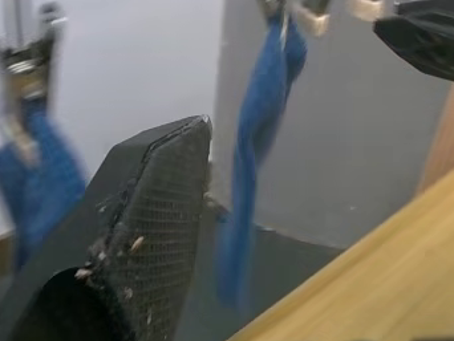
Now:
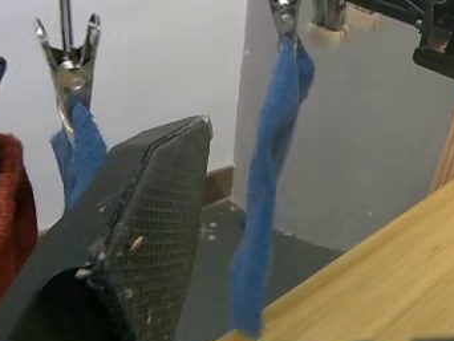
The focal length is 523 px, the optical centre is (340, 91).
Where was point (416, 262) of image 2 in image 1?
[411, 264]
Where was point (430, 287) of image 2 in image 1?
[428, 290]
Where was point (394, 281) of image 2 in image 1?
[391, 286]
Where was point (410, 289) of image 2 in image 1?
[407, 294]
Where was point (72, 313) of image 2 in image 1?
on the gripper
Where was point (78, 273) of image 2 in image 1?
on the gripper
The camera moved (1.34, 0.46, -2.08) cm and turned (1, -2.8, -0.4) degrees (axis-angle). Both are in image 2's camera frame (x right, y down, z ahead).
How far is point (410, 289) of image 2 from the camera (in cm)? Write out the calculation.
Match in image 1: (407, 294)
Lens distortion: small
With the camera's turn undone = (407, 294) rotated by (-1, 2.8, 0.4) degrees = (432, 307)
Disparity in x = 432 − 410 = 22 px
Pixels from centre = 432 − 340 = 92 px
Depth = (focal length × move right − pixels from centre × move ahead) ÷ disparity = (523 × 1.34 − 92 × (-2.08)) ÷ 22 = (700.82 − (-191.36)) ÷ 22 = 892.18 ÷ 22 = 40.6 cm
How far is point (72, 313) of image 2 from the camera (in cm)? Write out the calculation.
Match in image 1: it moves with the camera, so can't triangulate
Depth by eye ≈ 6.1 cm
